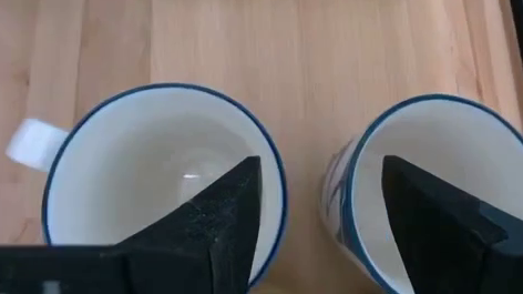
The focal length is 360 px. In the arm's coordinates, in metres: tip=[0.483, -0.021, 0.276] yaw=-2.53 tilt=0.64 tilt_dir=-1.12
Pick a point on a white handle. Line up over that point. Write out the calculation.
White handle: pixel (37, 140)
Going straight down, the gripper lands at: (282, 193)
Offset right in the picture ≈ -0.103 m
Offset up in the picture ≈ 0.014 m
Picture right, in the arm's axes = (cos(yaw), sin(yaw)) = (cos(-2.53), sin(-2.53)) = (-0.819, -0.574)
Picture up, in the arm's axes = (-sin(yaw), cos(yaw)) = (0.574, -0.819)
Move = offset right · picture right + offset up · picture up = -0.103 · (-0.819, -0.574) + 0.014 · (0.574, -0.819) = (0.092, 0.048) m
Target = tip + move = (0.483, -0.021) + (0.092, 0.048) = (0.575, 0.027) m
Length of the move = √(0.092² + 0.048²) = 0.104 m
Lined up to begin with (within 0.02 m)? 0.104 ≥ 0.02, so no
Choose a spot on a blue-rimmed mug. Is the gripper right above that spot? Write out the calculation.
Blue-rimmed mug: pixel (439, 129)
Going straight down, the gripper lands at: (282, 193)
Offset right in the picture ≈ 0.057 m
Offset up in the picture ≈ 0.022 m
Picture right, in the arm's axes = (cos(yaw), sin(yaw)) = (cos(-2.53), sin(-2.53)) = (-0.819, -0.574)
Picture up, in the arm's axes = (-sin(yaw), cos(yaw)) = (0.574, -0.819)
Move = offset right · picture right + offset up · picture up = 0.057 · (-0.819, -0.574) + 0.022 · (0.574, -0.819) = (-0.034, -0.051) m
Target = tip + move = (0.483, -0.021) + (-0.034, -0.051) = (0.449, -0.072) m
Length of the move = √((-0.034)² + (-0.051)²) = 0.061 m
Lined up (within 0.02 m)? 0.061 ≥ 0.02, so no
